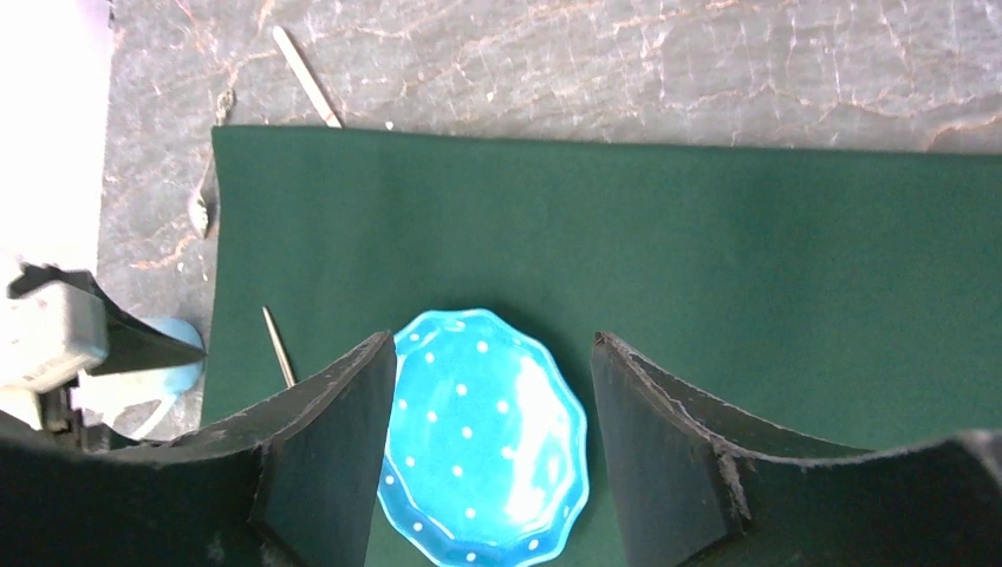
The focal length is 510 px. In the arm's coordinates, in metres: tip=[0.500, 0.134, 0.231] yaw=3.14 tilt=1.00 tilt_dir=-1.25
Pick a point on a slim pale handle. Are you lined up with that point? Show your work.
Slim pale handle: at (306, 77)
Going straight down, the gripper lands at: (639, 319)
Offset right in the picture: about -0.300 m
Offset up in the picture: about 0.223 m
Picture right, in the arm's axes = (cos(yaw), sin(yaw)) = (cos(3.14), sin(3.14)) = (-1.000, 0.002)
Picture up, in the arm's axes = (-sin(yaw), cos(yaw)) = (-0.002, -1.000)
Move = offset right * picture right + offset up * picture up = -0.300 * (-1.000, 0.002) + 0.223 * (-0.002, -1.000) = (0.300, -0.224) m
Target = tip + move = (0.500, 0.134) + (0.300, -0.224) = (0.800, -0.090) m
Distance to move = sqrt(0.300^2 + (-0.224)^2) = 0.374 m
Lined up (within 0.02 m)? 0.374 >= 0.02, so no
